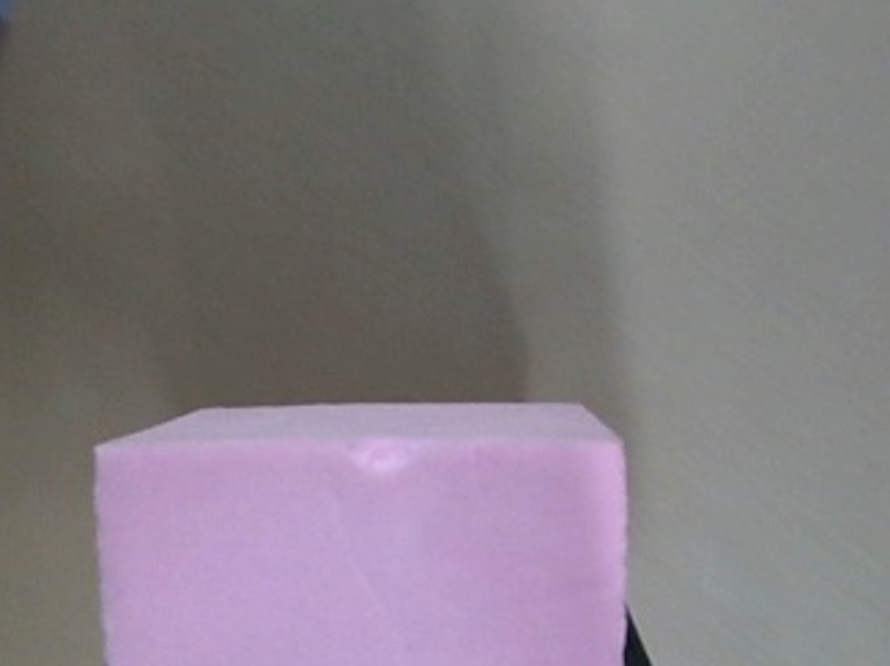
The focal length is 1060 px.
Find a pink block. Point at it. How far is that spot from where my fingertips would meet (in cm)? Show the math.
Where the fingertips would meet: pixel (388, 642), depth ≈ 16.4 cm
Pink block: pixel (362, 601), depth ≈ 11.4 cm
Forward = object depth - fingertip depth = 11.4 - 16.4 = -5.0 cm
Right of the fingertips ≈ 0.0 cm
Down from the fingertips ≈ -2.3 cm
Straight-line distance = sqrt(forward^2 + right^2 + down^2) = sqrt((-5.0)^2 + 0.0^2 + (-2.3)^2) = 5.5 cm
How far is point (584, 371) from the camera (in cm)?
21.0
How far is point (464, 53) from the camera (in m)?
0.215
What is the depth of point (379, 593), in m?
0.114
